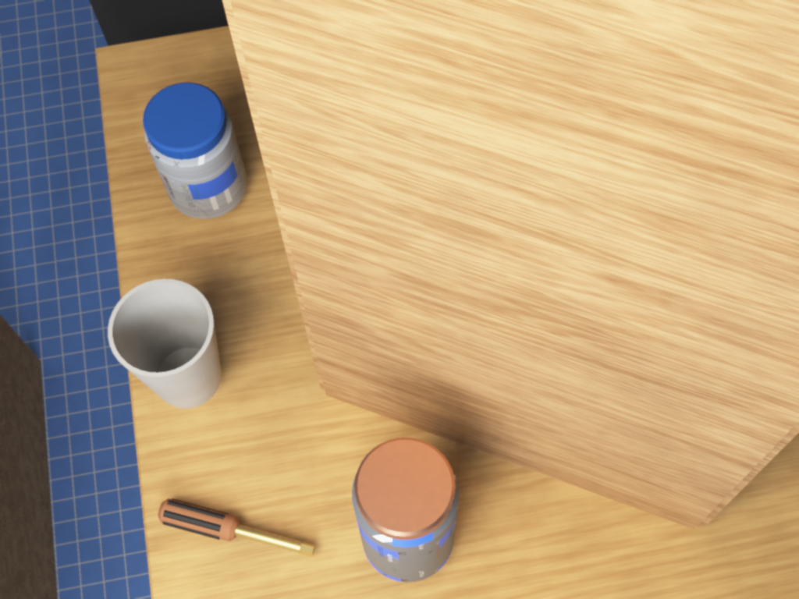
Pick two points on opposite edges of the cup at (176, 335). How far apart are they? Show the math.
Physical span ≈ 7.1 cm
Opposite edges: (140, 378), (206, 301)
Span in pixels = √((206 - 140)² + (378 - 301)²) = 101 px
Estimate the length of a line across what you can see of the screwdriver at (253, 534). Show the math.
Physical span ≈ 11.6 cm
Opposite edges: (159, 509), (314, 551)
Span in pixels = √((314 - 159)² + (551 - 509)²) = 161 px
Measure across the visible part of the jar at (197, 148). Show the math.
Physical span ≈ 6.3 cm
Opposite edges: (156, 166), (234, 134)
Span in pixels = √((234 - 156)² + (166 - 134)²) = 84 px
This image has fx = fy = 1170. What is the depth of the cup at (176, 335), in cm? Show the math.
Depth = focal length · physical span / span in pixels = 1170 · 7.1 / 101 = 82.2 cm
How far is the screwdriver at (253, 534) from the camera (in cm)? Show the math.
Depth = focal length · physical span / span in pixels = 1170 · 11.6 / 161 = 84.3 cm
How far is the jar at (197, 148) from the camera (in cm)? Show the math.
Depth = focal length · physical span / span in pixels = 1170 · 6.3 / 84 = 87.8 cm
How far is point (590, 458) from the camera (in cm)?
78.7
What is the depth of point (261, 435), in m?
0.877
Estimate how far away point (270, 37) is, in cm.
46.6
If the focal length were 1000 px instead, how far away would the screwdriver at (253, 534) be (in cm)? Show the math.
Depth = focal length · physical span / span in pixels = 1000 · 11.6 / 161 = 72.0 cm
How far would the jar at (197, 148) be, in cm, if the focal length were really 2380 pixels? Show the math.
Depth = focal length · physical span / span in pixels = 2380 · 6.3 / 84 = 178.5 cm
